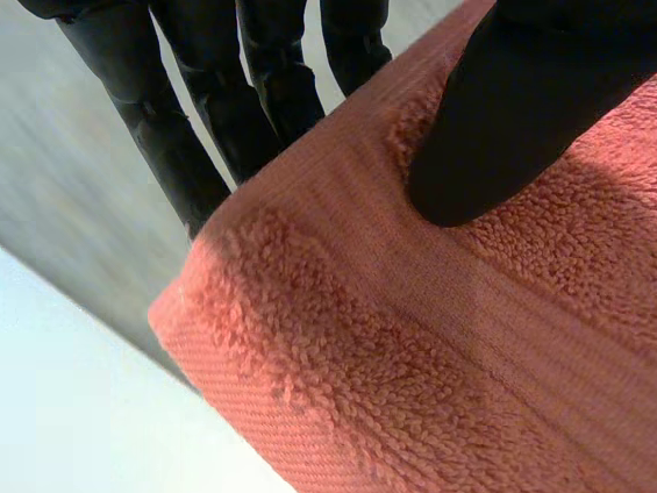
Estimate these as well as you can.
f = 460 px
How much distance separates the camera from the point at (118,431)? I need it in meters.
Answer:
About 0.427 m.
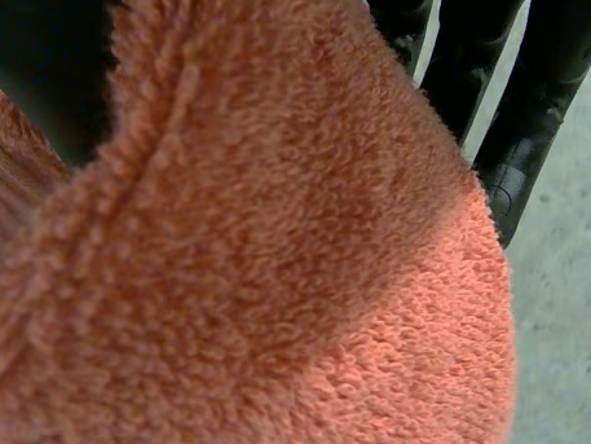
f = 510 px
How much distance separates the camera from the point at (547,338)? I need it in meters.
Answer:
About 0.433 m.
